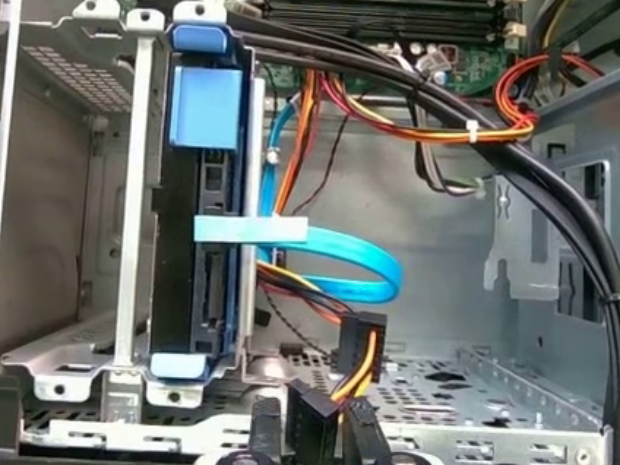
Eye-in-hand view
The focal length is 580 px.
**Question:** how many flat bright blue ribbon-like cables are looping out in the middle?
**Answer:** just one

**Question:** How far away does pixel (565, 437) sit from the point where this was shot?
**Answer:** 17.9 centimeters.

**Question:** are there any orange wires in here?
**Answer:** yes, a few

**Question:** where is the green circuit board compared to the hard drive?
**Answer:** it's behind the drive, up at the top of the photo.

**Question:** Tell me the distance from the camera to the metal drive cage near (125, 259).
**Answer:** 18.4 centimeters.

